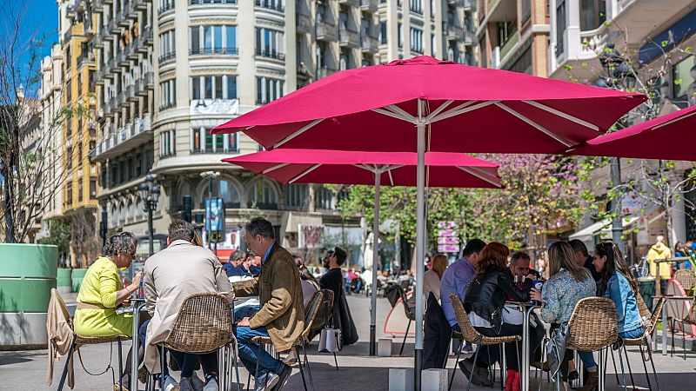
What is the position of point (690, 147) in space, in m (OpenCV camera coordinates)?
(3.73, -0.53, 10.63)

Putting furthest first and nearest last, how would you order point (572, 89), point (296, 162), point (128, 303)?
point (296, 162), point (128, 303), point (572, 89)

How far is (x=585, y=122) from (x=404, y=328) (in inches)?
353

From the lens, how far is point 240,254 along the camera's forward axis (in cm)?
1608

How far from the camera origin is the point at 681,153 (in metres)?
10.8

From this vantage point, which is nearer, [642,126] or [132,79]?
[642,126]

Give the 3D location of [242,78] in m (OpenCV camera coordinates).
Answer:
(-6.27, -6.94, 57.78)

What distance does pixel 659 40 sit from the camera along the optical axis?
1033 inches

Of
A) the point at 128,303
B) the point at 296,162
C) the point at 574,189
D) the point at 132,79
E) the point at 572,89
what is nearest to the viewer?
the point at 572,89

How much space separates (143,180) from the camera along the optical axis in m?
64.9

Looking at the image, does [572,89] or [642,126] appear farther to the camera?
[642,126]

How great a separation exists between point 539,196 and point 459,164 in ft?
76.5

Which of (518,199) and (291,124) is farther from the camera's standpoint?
(518,199)

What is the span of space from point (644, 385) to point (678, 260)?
4713mm

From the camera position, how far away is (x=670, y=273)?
19.8 meters

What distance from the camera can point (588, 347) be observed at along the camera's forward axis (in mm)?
8727

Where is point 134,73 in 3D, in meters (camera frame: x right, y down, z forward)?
(-14.65, -8.39, 66.88)

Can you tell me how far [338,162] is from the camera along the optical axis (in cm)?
1257

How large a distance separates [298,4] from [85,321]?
55.2 meters

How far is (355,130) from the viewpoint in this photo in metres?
10.2

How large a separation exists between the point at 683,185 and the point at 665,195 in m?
2.75

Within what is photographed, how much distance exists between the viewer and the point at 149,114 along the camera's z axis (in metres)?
63.3

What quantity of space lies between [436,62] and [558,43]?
26.4 m
